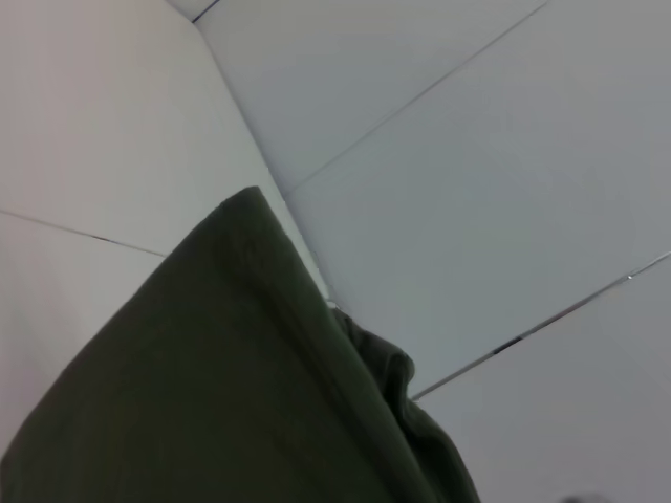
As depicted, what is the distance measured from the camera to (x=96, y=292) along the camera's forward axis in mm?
488

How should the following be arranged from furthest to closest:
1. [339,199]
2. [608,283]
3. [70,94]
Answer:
[339,199], [608,283], [70,94]

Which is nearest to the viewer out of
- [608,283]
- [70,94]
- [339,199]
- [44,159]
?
[44,159]

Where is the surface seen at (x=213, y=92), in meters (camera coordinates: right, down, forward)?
(-0.183, -0.259, 1.020)

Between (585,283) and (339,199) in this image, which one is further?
(339,199)

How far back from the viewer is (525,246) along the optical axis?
845mm

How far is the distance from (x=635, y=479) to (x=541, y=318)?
213 mm

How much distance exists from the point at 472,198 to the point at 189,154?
387mm

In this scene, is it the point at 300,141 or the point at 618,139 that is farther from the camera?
the point at 300,141

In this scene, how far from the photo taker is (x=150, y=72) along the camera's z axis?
84.0 cm

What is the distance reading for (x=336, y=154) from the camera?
0.99 meters

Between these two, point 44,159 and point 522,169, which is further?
point 522,169

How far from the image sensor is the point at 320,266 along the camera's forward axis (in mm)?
975

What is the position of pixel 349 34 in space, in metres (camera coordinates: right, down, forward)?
(0.033, -0.349, 1.011)

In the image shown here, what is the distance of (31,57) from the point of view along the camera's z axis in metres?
0.61

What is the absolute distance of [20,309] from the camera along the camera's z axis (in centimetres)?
41.3

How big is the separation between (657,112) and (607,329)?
0.908ft

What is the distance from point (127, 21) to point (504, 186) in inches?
22.03

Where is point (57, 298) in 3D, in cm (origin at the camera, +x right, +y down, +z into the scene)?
(-18.8, 3.0, 44.8)

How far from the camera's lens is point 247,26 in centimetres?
110.4

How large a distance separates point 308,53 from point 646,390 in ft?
2.27

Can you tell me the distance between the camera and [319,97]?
3.348 ft

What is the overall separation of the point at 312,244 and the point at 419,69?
0.31m
